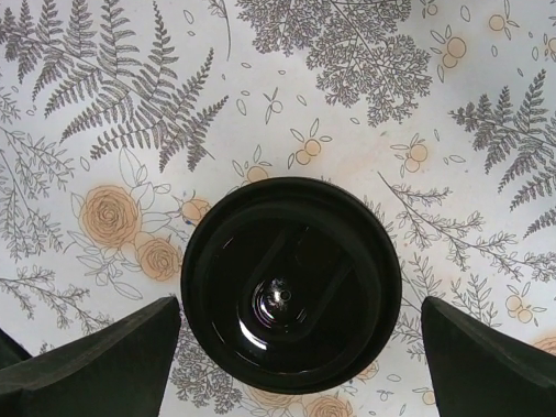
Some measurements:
Question: How far laterally do the gripper fingers have to travel to be aligned with the lid at (291, 285) (cm)?
Answer: 0.3 cm to the left

Question: How far away along the pointing direction is the lid at (291, 285) from the gripper fingertips (cm)?
Answer: 1.4 cm

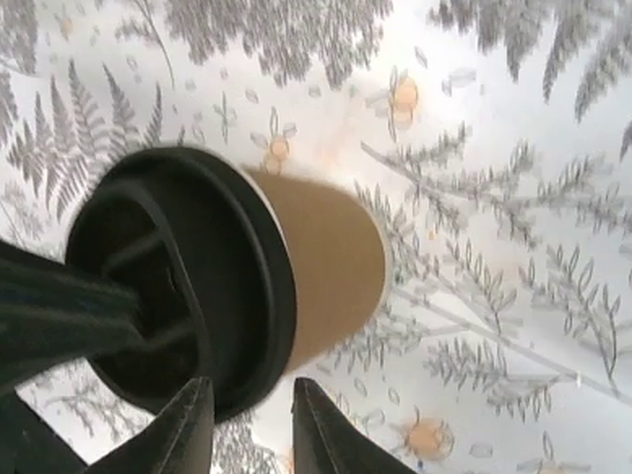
Question: How far laterally do the gripper fingers have to travel to be aligned with the cloth at (540, 93)?
a. 9.5 cm to the left b. 9.5 cm to the right
Answer: b.

Question: How far away along the pointing direction is the cup at (254, 271) from the gripper fingertips?
a. 0.4 cm b. 3.9 cm c. 0.9 cm d. 1.9 cm
Answer: b.

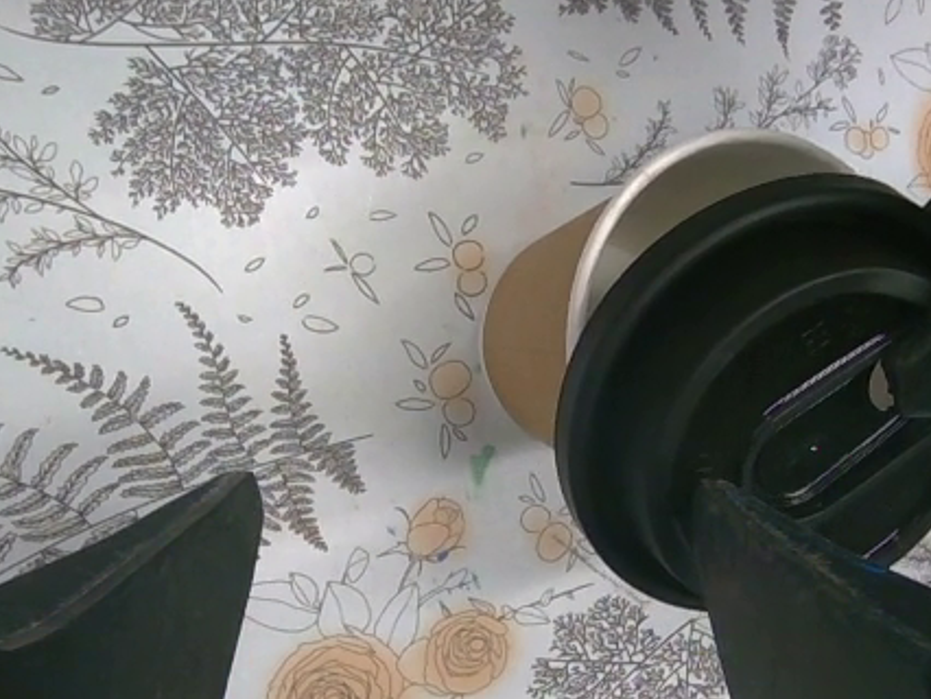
Question: How far laterally do the gripper fingers have to travel to be aligned with the cup at (554, 285) (cm)?
Answer: 1.8 cm to the right

Question: How far away along the pointing direction is the cup at (554, 285) from the gripper fingertips?
a. 3.4 cm b. 6.3 cm
Answer: b.

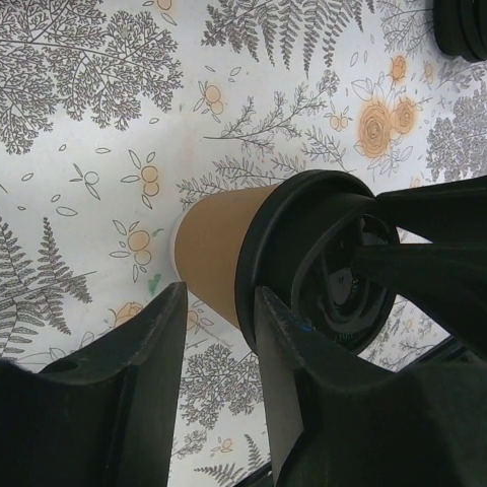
Question: How far laterally do the gripper fingers have to travel to be aligned with the cloth at (71, 122)?
a. 7.2 cm to the right b. 7.2 cm to the left
Answer: b.

Question: How far away along the pointing direction is the cloth at (71, 122) from the gripper fingertips?
a. 8.6 cm b. 13.3 cm
Answer: a.

